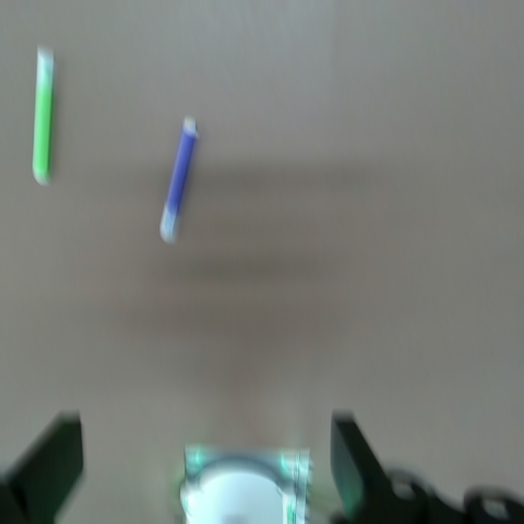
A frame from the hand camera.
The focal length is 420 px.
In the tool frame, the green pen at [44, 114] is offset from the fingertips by 20cm to the left, 20cm up and 31cm forward.
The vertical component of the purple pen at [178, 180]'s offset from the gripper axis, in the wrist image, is 13cm up.
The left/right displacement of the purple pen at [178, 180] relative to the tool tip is 5cm to the left.
